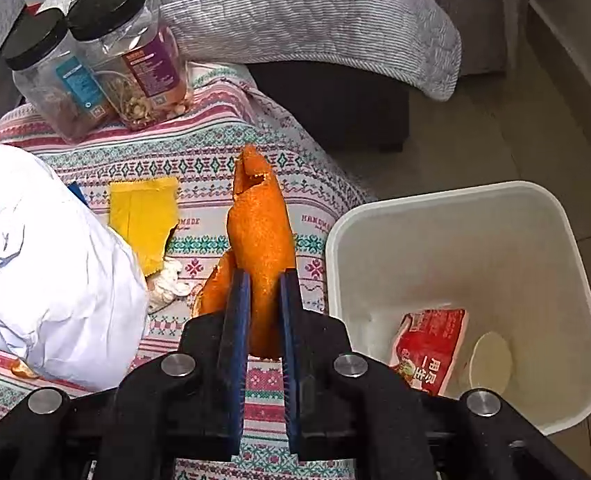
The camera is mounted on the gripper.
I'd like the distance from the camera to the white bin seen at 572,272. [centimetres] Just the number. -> 31.8
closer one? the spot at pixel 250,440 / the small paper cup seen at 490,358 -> spot at pixel 250,440
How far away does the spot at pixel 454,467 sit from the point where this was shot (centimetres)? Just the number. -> 7.0
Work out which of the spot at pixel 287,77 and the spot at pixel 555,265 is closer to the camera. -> spot at pixel 555,265
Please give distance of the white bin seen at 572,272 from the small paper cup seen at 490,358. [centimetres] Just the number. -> 18.3
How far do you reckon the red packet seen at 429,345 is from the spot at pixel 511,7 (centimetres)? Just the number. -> 51.7
